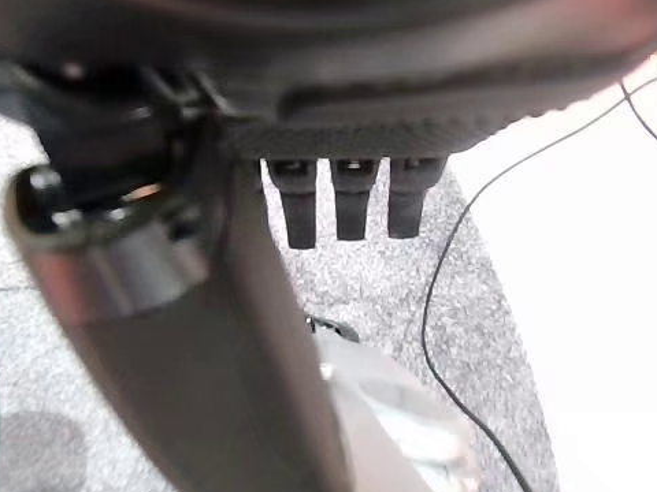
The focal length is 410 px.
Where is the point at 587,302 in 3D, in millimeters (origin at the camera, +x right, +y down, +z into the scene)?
(376, 84, 615)

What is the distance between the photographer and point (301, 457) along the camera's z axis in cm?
8.5

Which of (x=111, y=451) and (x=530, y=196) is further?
(x=530, y=196)

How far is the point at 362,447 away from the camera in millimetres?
145

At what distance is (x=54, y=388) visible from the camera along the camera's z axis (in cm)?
47.2

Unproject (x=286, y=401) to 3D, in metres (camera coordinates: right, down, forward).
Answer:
(-0.009, 0.031, 0.080)

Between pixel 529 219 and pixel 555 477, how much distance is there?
362mm

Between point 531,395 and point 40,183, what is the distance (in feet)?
2.122

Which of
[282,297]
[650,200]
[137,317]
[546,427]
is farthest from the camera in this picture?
[650,200]

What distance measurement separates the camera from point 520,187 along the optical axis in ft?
2.073

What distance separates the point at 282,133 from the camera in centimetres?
6.8

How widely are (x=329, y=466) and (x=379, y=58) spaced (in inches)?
3.29

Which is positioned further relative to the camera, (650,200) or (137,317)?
(650,200)

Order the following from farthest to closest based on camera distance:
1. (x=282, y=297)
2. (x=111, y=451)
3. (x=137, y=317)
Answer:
(x=111, y=451) → (x=282, y=297) → (x=137, y=317)

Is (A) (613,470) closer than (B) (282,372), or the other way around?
(B) (282,372)

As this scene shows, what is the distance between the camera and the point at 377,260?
57.8 centimetres

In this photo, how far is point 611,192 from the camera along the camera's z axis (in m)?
0.655

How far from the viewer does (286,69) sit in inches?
2.06

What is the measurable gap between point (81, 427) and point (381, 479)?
481 mm

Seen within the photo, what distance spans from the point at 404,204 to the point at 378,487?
90 millimetres

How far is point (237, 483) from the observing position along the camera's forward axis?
81mm

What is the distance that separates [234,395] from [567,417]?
25.61 inches

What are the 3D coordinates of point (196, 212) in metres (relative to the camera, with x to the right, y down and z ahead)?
(-0.020, -0.005, 0.061)
